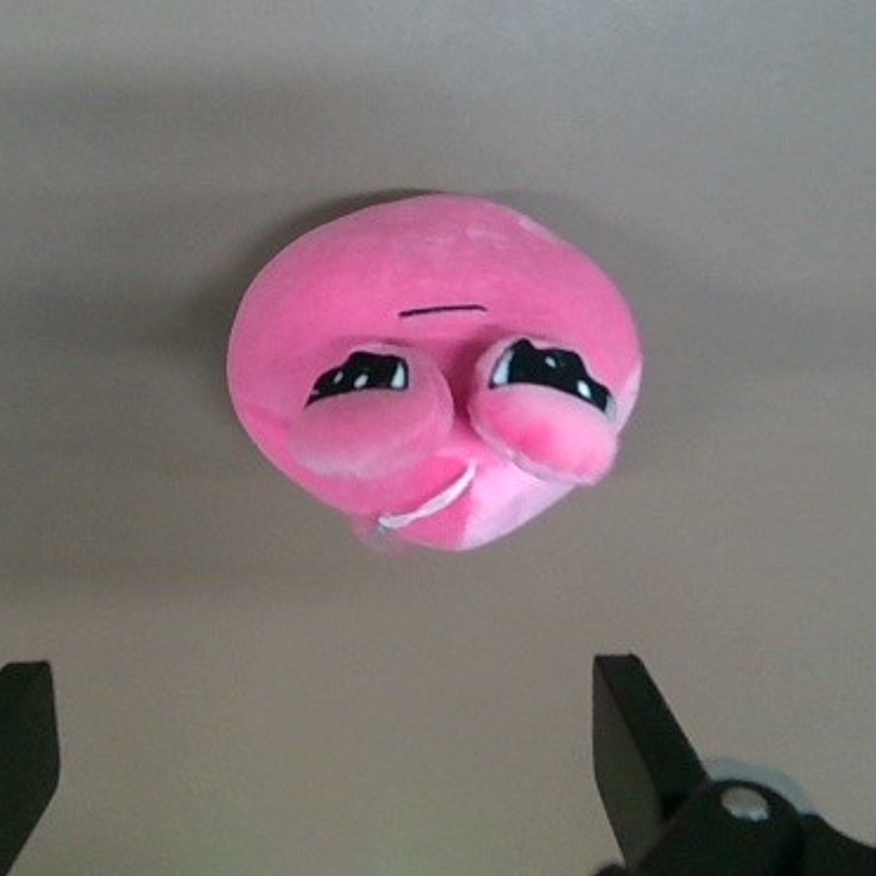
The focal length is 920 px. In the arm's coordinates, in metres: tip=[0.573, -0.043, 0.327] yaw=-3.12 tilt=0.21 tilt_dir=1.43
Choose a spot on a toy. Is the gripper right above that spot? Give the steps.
Toy: at (435, 360)
Where the gripper would land: (366, 350)
Offset right in the image ≈ 0.025 m
Offset up in the image ≈ -0.007 m
Image right, in the arm's axes = (cos(yaw), sin(yaw)) = (cos(-3.12), sin(-3.12)) = (-1.000, -0.022)
Image up, in the arm's axes = (-sin(yaw), cos(yaw)) = (0.022, -1.000)
Move = offset right · image right + offset up · image up = 0.025 · (-1.000, -0.022) + (-0.007) · (0.022, -1.000) = (-0.025, 0.006) m
Goal = tip + move = (0.573, -0.043) + (-0.025, 0.006) = (0.548, -0.037) m
Distance to move = √((-0.025)² + 0.006²) = 0.026 m
Lined up (within 0.02 m)? 0.026 ≥ 0.02, so no
